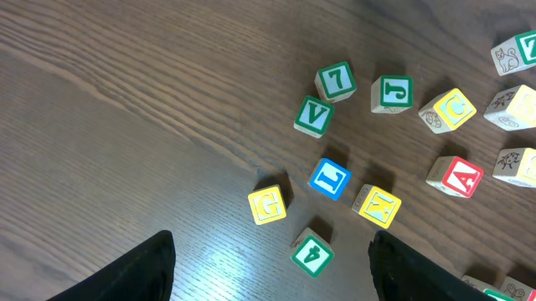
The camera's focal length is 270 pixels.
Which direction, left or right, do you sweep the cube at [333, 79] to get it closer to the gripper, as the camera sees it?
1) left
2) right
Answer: 1) left
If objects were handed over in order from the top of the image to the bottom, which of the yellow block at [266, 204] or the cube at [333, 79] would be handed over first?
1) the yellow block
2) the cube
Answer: 2) the cube
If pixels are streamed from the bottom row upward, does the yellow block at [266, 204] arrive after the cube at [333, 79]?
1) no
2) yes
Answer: 1) no
